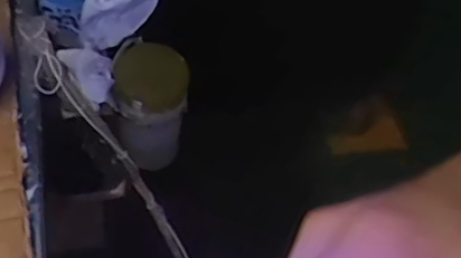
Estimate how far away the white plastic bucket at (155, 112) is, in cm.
68.2
